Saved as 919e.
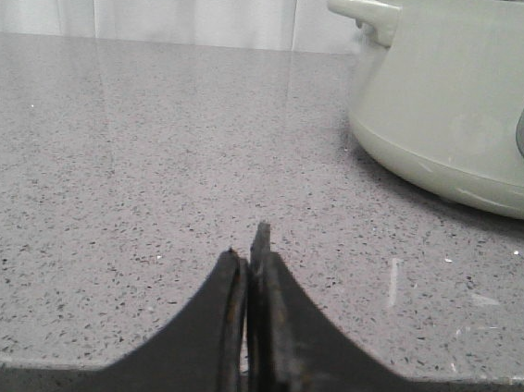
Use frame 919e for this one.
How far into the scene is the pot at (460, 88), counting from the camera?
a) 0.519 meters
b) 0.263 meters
b)
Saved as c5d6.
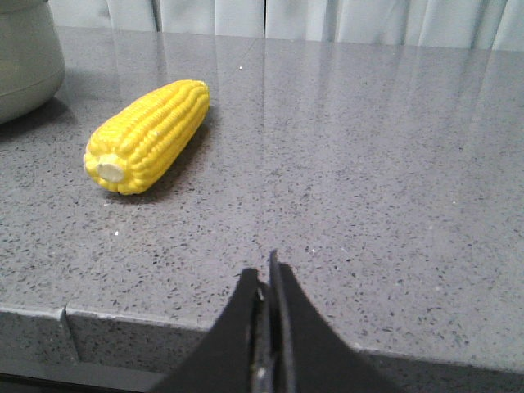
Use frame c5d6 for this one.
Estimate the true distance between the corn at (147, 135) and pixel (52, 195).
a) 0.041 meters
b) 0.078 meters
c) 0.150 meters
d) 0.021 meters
b)
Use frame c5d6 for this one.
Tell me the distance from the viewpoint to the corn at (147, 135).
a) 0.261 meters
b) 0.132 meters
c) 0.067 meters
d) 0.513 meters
a)
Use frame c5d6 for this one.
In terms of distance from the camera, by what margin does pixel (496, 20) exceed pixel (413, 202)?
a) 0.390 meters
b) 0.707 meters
a)
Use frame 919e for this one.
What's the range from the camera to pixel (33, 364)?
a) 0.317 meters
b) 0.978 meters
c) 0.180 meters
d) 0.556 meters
c)
